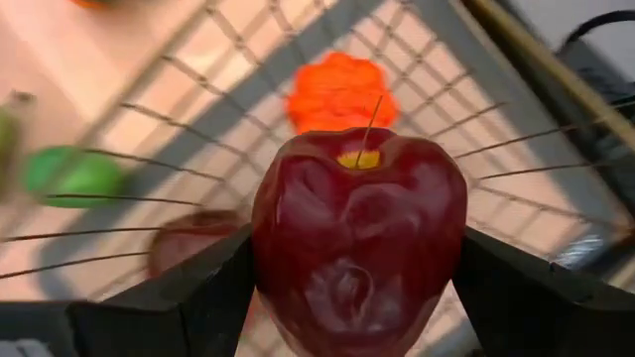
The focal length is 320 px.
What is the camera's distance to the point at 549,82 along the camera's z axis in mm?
246

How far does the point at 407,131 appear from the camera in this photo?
0.261 metres

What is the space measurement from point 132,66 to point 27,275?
200 millimetres

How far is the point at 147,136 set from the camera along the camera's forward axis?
26.6cm

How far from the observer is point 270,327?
0.874 feet

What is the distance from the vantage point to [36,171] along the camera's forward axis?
228 mm

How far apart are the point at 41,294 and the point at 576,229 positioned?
1.477ft

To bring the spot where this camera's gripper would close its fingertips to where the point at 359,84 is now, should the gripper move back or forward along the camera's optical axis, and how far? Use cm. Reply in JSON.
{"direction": "forward", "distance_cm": 9.8}

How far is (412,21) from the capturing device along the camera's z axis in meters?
0.258

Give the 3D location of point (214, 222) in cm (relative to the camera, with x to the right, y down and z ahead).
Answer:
(-7.9, 3.2, 24.1)

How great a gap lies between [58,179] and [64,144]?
0.061 m

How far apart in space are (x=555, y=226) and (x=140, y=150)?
1.136 ft

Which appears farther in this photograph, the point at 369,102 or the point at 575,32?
the point at 575,32

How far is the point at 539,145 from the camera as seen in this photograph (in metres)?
0.254

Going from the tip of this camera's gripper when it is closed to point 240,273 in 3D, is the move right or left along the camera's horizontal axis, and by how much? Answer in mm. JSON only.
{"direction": "left", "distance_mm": 32}

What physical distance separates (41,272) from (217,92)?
8.50 inches

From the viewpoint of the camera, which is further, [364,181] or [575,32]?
[575,32]

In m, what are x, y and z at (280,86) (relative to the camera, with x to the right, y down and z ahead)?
(-0.032, -0.077, 0.262)

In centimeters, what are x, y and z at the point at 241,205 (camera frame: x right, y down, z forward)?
(-6.4, 2.1, 26.4)

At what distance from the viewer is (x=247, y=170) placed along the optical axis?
26.4cm

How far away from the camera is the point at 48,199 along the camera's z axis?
0.743 feet

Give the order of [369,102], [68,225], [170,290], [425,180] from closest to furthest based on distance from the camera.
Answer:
1. [170,290]
2. [425,180]
3. [369,102]
4. [68,225]

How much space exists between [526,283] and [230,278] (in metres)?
0.067

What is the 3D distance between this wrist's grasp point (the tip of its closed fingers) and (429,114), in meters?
0.185

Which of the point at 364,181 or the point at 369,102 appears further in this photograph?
the point at 369,102

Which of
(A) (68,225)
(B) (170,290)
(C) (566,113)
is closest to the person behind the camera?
(B) (170,290)

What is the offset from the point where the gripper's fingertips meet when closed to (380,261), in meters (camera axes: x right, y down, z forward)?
(0.004, 0.001, -0.032)
